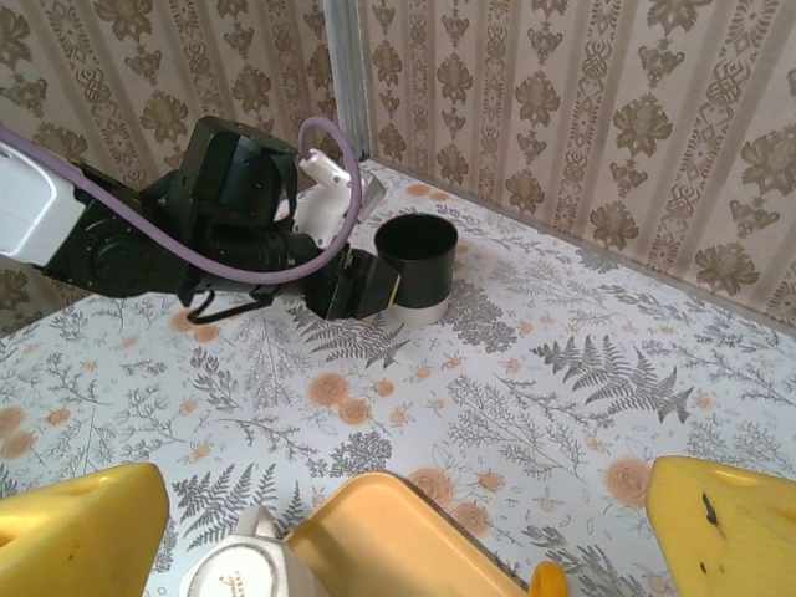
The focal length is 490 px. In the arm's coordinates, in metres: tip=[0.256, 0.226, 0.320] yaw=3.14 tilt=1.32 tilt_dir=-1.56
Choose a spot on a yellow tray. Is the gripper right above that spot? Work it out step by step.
Yellow tray: pixel (374, 541)
Going straight down, the gripper lands: below the image
Gap right in the image ≈ -0.038 m
Gap up in the image ≈ 0.120 m
Image right, in the arm's axes = (cos(yaw), sin(yaw)) = (cos(3.14), sin(3.14)) = (-1.000, 0.002)
Image up, in the arm's axes = (-sin(yaw), cos(yaw)) = (-0.002, -1.000)
Move = gap right × image right + gap up × image up = -0.038 × (-1.000, 0.002) + 0.120 × (-0.002, -1.000) = (0.038, -0.120) m
Target = tip + move = (0.256, 0.226) + (0.038, -0.120) = (0.294, 0.106) m
Distance to move = √(0.038² + (-0.120)²) = 0.126 m
Lined up (within 0.02 m)? 0.126 ≥ 0.02, so no
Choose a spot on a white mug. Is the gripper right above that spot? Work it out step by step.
White mug: pixel (253, 565)
Going straight down, the gripper lands: below the image
Gap right in the image ≈ -0.093 m
Gap up in the image ≈ 0.061 m
Image right, in the arm's axes = (cos(yaw), sin(yaw)) = (cos(3.14), sin(3.14)) = (-1.000, 0.002)
Image up, in the arm's axes = (-sin(yaw), cos(yaw)) = (-0.002, -1.000)
Move = gap right × image right + gap up × image up = -0.093 × (-1.000, 0.002) + 0.061 × (-0.002, -1.000) = (0.093, -0.061) m
Target = tip + move = (0.256, 0.226) + (0.093, -0.061) = (0.349, 0.165) m
Distance to move = √(0.093² + (-0.061)²) = 0.111 m
Lined up (within 0.02 m)? 0.111 ≥ 0.02, so no
